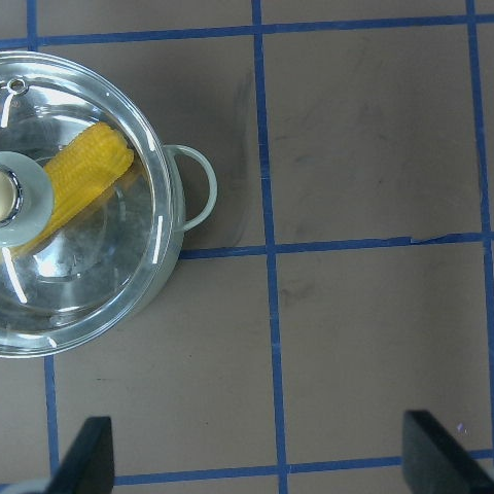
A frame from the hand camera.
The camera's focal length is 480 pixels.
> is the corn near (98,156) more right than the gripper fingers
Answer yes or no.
No.
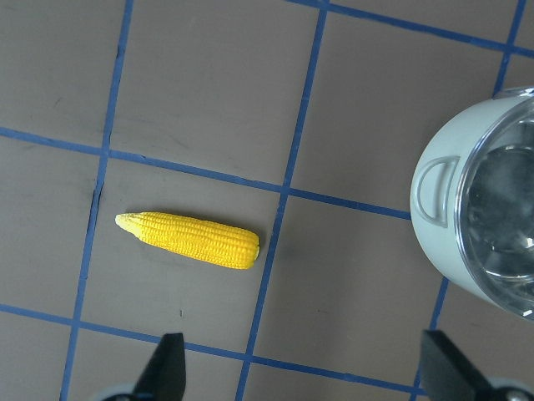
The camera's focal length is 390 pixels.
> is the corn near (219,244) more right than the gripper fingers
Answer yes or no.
No.
